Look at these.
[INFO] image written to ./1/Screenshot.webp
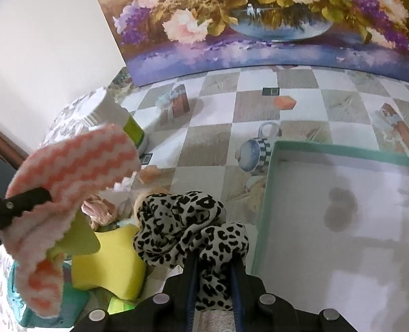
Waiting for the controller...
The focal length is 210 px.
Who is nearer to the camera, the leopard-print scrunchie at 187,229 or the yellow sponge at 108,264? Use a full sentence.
Between the leopard-print scrunchie at 187,229 and the yellow sponge at 108,264, the one more in the foreground is the leopard-print scrunchie.
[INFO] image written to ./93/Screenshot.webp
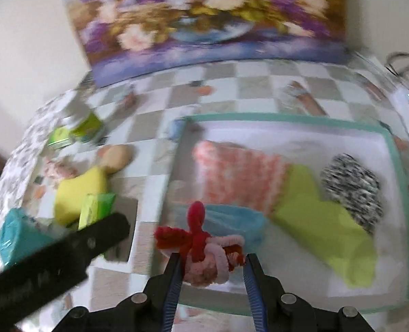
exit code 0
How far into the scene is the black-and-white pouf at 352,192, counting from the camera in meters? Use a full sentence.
Along the camera's viewing axis, the black-and-white pouf at 352,192 is 0.179m out.
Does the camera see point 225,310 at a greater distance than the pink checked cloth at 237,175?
nope
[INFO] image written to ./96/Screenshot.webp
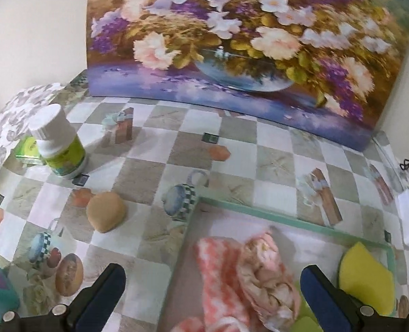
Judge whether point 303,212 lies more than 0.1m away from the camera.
yep
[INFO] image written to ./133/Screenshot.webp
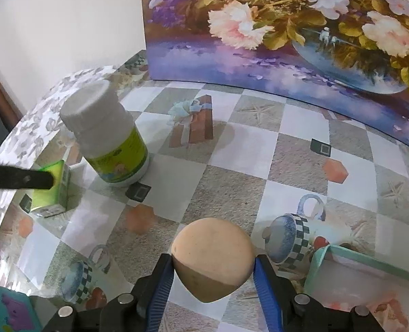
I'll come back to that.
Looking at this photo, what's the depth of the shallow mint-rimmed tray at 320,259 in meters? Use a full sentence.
The camera depth at the shallow mint-rimmed tray at 320,259 is 0.113m.
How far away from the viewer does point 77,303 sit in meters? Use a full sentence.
From the lens, point 77,303 is about 0.136m away.
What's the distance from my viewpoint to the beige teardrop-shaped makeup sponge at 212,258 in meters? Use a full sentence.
In this image, the depth of the beige teardrop-shaped makeup sponge at 212,258 is roughly 0.104m.
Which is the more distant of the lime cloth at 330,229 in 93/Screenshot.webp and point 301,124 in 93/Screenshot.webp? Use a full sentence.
Ranking the lime cloth at 330,229 in 93/Screenshot.webp and point 301,124 in 93/Screenshot.webp by depth, the farther comes out as point 301,124 in 93/Screenshot.webp.
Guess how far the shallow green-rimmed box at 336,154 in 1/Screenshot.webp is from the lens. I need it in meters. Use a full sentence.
The shallow green-rimmed box at 336,154 in 1/Screenshot.webp appears at a camera distance of 0.174m.
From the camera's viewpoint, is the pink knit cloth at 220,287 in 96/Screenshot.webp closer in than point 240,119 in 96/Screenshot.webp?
yep
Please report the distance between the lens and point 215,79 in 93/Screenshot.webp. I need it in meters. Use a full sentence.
Seen from the camera, point 215,79 in 93/Screenshot.webp lies at a depth of 0.367m.
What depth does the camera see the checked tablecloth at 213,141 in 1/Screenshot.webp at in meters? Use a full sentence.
From the lens, the checked tablecloth at 213,141 in 1/Screenshot.webp is about 0.257m away.
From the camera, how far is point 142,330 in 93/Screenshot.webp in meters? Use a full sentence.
Point 142,330 in 93/Screenshot.webp sits 0.054m from the camera.
